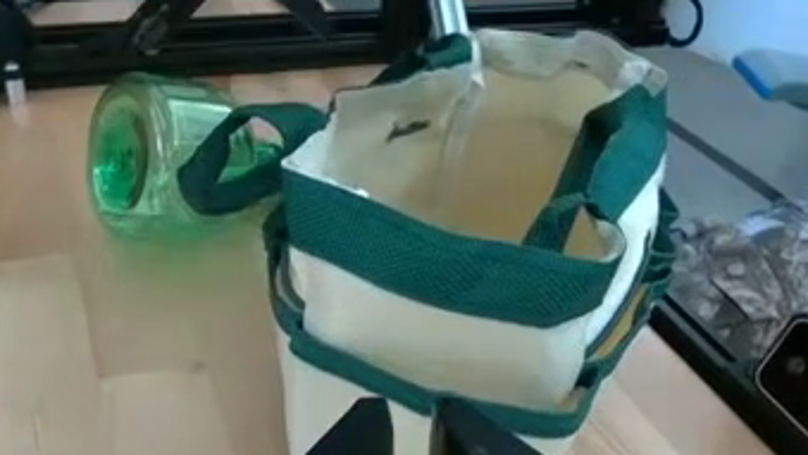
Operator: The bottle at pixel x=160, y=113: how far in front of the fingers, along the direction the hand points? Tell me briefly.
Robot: Approx. 0.28 meters.
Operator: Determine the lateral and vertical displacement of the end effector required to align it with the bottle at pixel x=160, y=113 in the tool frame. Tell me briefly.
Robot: It needs 0.09 meters to the left and 0.01 meters up.
